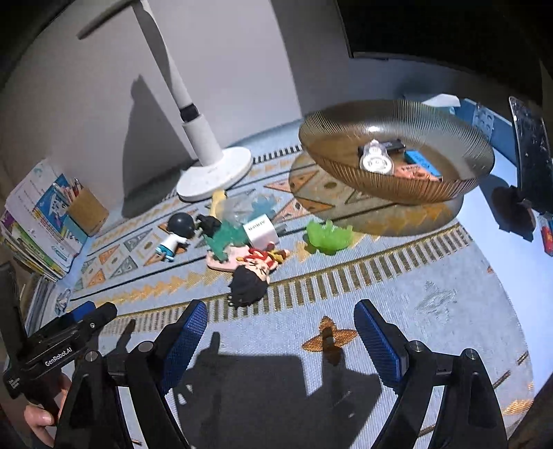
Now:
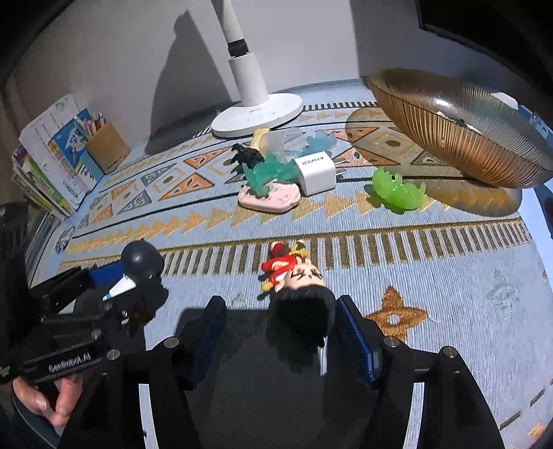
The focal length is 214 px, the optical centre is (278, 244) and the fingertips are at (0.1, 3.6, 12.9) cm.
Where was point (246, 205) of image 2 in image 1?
[213, 267]
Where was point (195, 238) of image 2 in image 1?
[179, 298]
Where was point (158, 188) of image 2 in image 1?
[141, 253]
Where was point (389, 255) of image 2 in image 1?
[323, 292]
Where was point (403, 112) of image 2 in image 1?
[324, 165]
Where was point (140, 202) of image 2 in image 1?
[128, 268]
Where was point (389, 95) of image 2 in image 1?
[310, 151]
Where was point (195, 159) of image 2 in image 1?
[168, 224]
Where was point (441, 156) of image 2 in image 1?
[368, 192]
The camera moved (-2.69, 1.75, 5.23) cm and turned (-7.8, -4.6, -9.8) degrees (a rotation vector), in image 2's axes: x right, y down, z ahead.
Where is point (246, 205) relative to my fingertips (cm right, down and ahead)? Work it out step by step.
In image 1: (213, 267)
Lens distortion: too large to triangulate
Depth by eye ≈ 18.2 cm
Right of the camera = (x − centre x) × depth / focal length = (246 − 278) × 18.2 / 214 = -2.7 cm
Down from the camera = (y − centre y) × depth / focal length = (205 − 244) × 18.2 / 214 = -3.3 cm
From the fingertips = (right, down, depth) − fingertips = (-2.7, -3.3, 18.2) − (0.1, 3.6, 12.9) = (-2.8, -6.9, 5.3) cm
Between the fingers? no
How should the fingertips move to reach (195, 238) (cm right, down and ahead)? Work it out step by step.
In image 1: (179, 298)
Lens distortion: too large to triangulate
Depth by eye ≈ 18.2 cm
Right of the camera ≈ -7.5 cm
Down from the camera ≈ -0.5 cm
From the fingertips = (right, down, depth) − fingertips = (-7.5, -0.5, 18.2) − (0.1, 3.6, 12.9) = (-7.6, -4.1, 5.3) cm
Between the fingers? no
